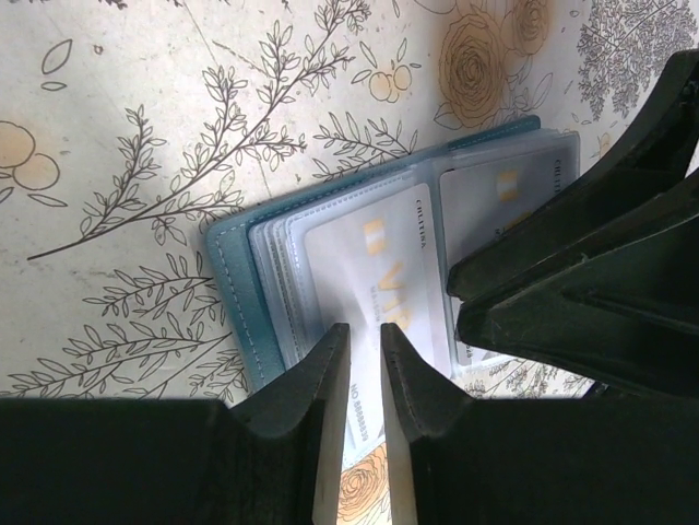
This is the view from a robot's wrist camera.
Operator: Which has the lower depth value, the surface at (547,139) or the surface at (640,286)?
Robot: surface at (640,286)
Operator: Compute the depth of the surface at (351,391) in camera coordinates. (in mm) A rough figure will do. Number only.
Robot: 162
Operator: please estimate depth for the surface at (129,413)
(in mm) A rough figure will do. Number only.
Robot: 34
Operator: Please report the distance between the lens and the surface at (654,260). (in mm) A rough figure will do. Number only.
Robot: 130
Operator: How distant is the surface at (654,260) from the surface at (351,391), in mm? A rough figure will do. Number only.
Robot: 103
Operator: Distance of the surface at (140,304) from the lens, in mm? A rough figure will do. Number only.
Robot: 127
